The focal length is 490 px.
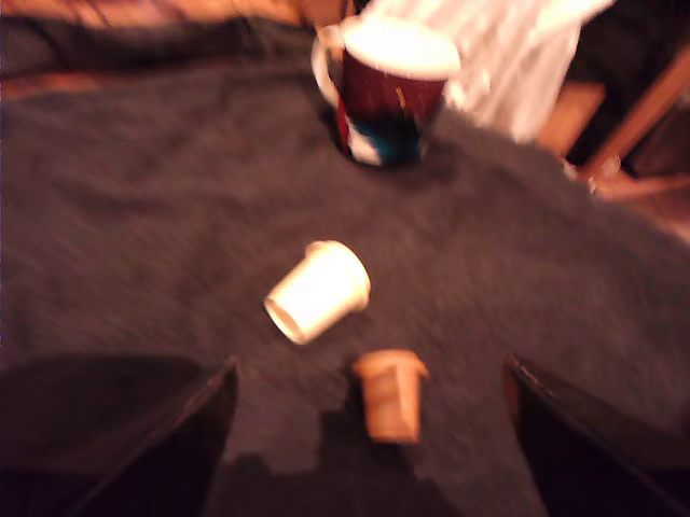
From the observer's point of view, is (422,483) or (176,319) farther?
(176,319)

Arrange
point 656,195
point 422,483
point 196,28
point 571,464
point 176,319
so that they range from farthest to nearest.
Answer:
1. point 656,195
2. point 196,28
3. point 176,319
4. point 422,483
5. point 571,464

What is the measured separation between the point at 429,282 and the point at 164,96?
253 mm

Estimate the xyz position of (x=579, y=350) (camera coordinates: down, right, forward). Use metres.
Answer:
(0.047, 0.124, 0.261)

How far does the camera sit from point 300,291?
0.227 meters

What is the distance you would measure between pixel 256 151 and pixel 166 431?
10.92 inches

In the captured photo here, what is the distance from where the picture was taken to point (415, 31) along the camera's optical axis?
364mm

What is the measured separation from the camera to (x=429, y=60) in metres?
0.358

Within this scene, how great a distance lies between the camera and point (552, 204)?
1.173 feet

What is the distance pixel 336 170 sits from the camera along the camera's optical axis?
0.343 metres

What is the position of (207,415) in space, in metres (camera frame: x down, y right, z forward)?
(0.034, -0.031, 0.107)

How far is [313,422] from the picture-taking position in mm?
205

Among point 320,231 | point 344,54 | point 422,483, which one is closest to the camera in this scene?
point 422,483

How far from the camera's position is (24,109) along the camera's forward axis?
32.8 centimetres

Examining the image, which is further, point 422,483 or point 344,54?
point 344,54

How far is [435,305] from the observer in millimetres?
265

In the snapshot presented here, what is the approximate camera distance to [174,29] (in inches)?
16.79

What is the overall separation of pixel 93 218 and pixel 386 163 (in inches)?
7.80

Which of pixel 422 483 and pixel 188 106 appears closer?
pixel 422 483

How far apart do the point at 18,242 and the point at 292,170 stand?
0.537 feet

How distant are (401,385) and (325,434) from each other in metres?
0.039

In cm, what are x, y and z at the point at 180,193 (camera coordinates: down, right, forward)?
(-4.2, -10.1, 29.4)

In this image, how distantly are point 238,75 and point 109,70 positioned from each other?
10.0 centimetres
